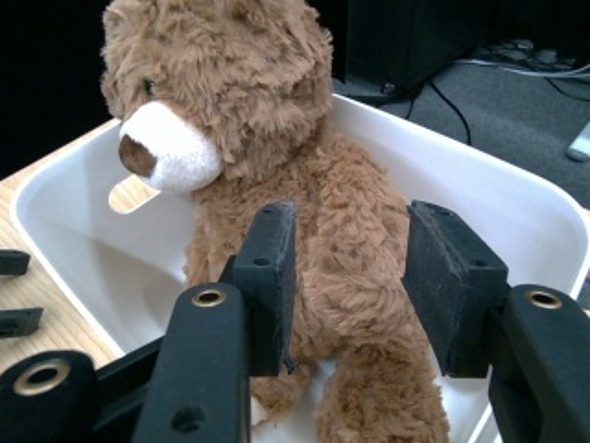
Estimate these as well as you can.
Which is nearer to us in this shot, point (153,216) or point (224,28)?
[A] point (153,216) [B] point (224,28)
=> B
does point (74,47) sit further than 40 centimetres away from the lens
[A] No [B] Yes
=> B
Does the camera see point (118,279) at a greater distance than point (476,405)?
[A] No [B] Yes
=> B
Looking at this photo, is point (222,296) farther from the camera than point (423,394)?
[A] Yes [B] No
=> B
